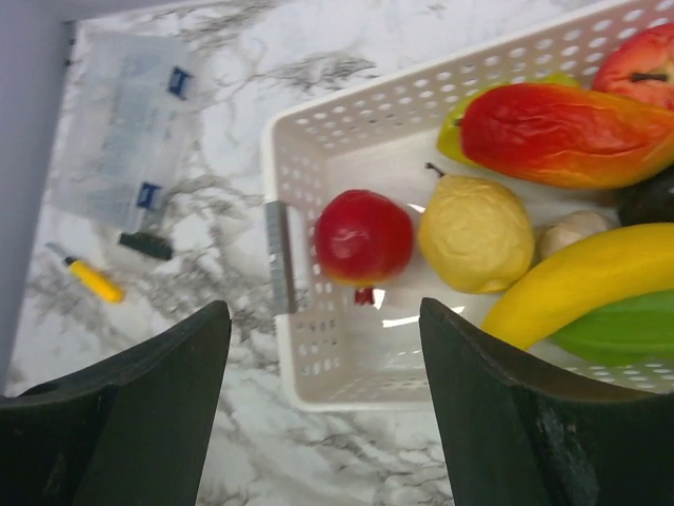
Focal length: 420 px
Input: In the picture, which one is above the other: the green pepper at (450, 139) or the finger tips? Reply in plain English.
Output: The green pepper at (450, 139) appears above the finger tips in the picture.
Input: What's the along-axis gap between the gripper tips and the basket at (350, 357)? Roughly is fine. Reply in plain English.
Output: Approx. 8 centimeters.
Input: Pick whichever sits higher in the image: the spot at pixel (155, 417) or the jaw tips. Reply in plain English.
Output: In the image, the jaw tips appear higher than the spot at pixel (155, 417).
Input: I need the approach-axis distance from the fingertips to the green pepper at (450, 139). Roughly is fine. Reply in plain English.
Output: About 16 centimeters, forward only.
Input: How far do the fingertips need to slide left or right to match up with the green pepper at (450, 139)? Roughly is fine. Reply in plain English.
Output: From here, 8 centimeters to the right.
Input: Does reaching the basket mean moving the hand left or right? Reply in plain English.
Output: That's right.
